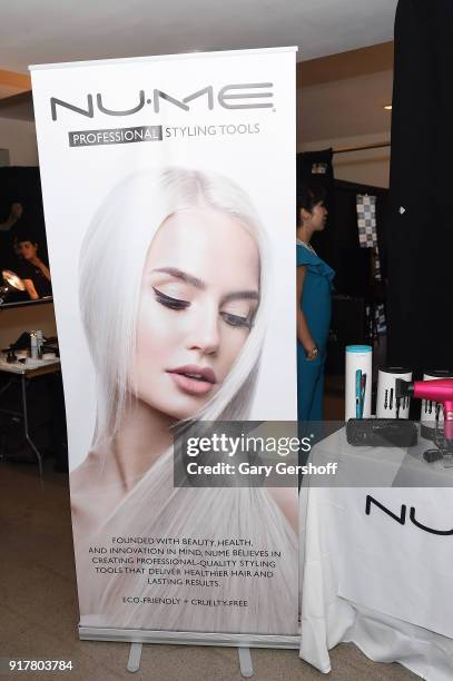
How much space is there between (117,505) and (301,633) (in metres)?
0.70

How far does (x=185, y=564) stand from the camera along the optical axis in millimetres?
1912

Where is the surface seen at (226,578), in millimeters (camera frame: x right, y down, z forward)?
(0, 746, 1908)

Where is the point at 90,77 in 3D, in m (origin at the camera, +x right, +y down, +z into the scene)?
(-0.37, -0.72, 1.66)

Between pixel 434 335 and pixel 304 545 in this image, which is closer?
pixel 304 545

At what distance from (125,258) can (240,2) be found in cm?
128

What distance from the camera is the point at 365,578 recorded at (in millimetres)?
1756

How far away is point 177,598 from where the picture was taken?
1.94 metres

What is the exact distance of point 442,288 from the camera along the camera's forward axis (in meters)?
2.22

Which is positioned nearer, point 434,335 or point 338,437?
point 338,437

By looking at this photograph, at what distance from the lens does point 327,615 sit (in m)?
1.84

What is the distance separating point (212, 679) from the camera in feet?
6.10

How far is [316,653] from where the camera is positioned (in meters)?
1.82

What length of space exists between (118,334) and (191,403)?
0.30 metres

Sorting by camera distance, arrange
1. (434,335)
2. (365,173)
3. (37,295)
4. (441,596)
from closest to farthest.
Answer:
(441,596)
(434,335)
(37,295)
(365,173)

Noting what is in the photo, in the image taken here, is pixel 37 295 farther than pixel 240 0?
Yes

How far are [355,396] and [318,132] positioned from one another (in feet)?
16.0

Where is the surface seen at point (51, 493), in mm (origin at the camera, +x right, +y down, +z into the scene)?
(-933, 817, 3244)

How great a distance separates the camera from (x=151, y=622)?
6.48 feet

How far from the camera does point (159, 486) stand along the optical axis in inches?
74.4

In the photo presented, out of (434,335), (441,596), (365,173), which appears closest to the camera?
(441,596)

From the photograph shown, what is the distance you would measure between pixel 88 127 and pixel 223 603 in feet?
4.90

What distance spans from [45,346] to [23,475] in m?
0.78
